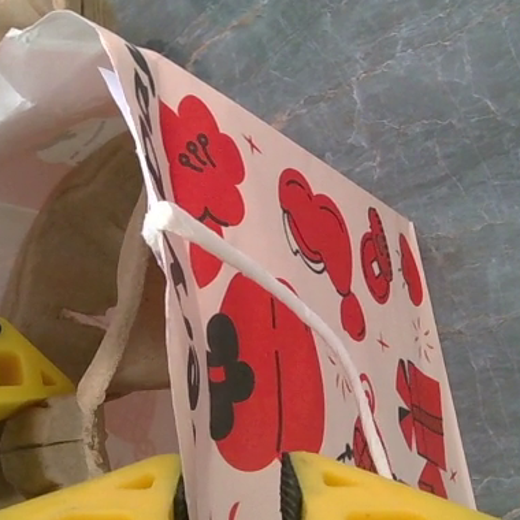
Relative to the white loop handle at (166, 216), is the bag at (300, 320) on the left or the right in the image?
Options: right | left
right
Camera-relative depth: does the bag at (300, 320) move closer or farther to get to the white loop handle at (166, 216)?
Options: farther | closer
closer
quick one: in the image, would the bag at (300, 320) go down or up to get to the white loop handle at (166, 216)?
Options: up | down
up
